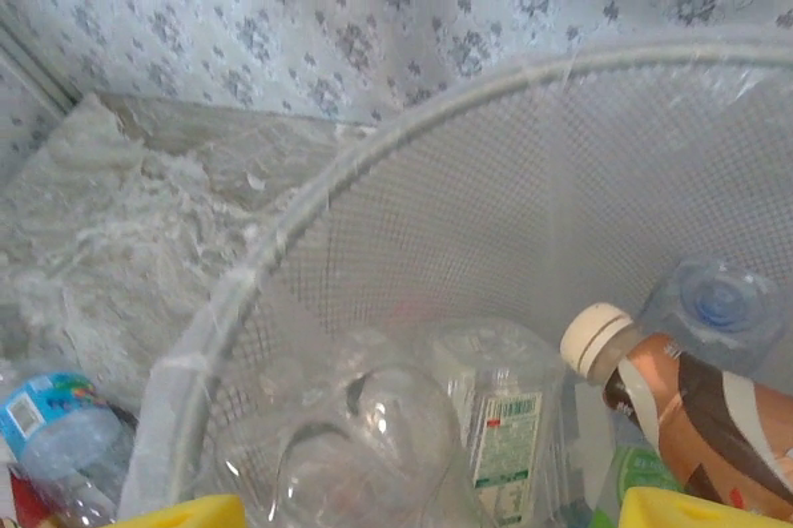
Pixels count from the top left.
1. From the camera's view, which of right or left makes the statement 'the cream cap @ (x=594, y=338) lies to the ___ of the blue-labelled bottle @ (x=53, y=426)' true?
right
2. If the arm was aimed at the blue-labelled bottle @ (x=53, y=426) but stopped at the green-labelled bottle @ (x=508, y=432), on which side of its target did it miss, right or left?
right
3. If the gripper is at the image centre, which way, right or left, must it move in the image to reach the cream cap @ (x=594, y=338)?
right
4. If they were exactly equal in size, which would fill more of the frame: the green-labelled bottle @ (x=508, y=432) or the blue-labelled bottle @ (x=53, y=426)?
the green-labelled bottle
